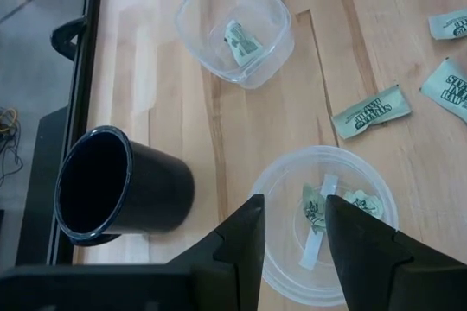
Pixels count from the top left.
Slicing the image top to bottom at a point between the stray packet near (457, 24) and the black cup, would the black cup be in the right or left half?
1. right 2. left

2

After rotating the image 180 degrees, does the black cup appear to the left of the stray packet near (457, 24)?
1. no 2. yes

1

